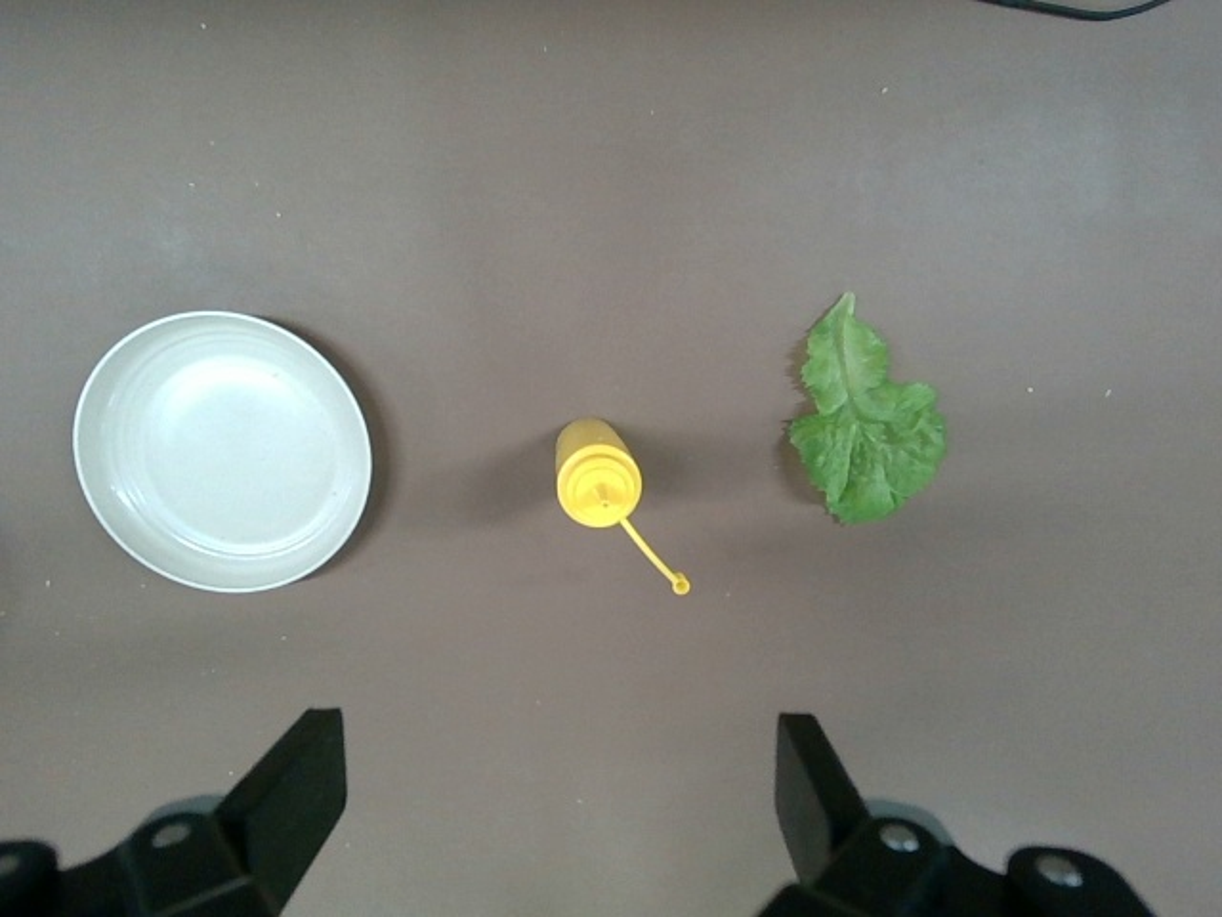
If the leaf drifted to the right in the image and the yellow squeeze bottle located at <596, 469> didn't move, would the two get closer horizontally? no
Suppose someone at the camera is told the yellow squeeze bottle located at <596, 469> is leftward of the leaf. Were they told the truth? yes
